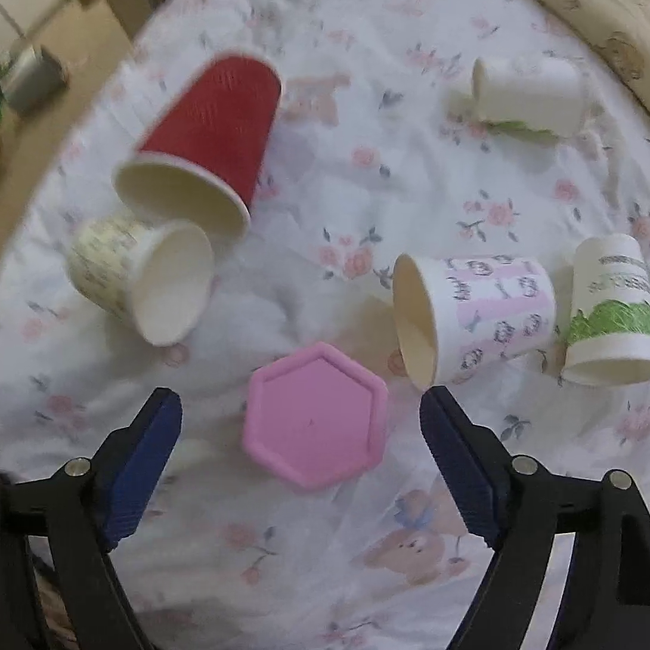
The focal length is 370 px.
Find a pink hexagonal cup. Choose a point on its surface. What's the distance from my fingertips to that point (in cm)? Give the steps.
Where the fingertips would meet: pixel (303, 396), depth ≈ 12.9 cm
Pink hexagonal cup: pixel (313, 422), depth ≈ 11.6 cm
Ahead = object depth − fingertip depth = 11.6 − 12.9 = -1.3 cm
Right of the fingertips ≈ 0.3 cm
Down from the fingertips ≈ 0.5 cm
Distance = √(ahead² + right² + down²) = √((-1.3)² + 0.3² + 0.5²) = 1.4 cm
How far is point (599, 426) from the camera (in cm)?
16.9
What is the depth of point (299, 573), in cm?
16.7
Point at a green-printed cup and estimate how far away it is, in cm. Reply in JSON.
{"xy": [613, 316], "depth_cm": 14.2}
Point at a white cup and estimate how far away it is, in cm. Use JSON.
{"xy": [529, 92], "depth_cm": 19.2}
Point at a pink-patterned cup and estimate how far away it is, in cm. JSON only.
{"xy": [478, 316], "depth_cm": 14.3}
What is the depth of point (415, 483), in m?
0.180
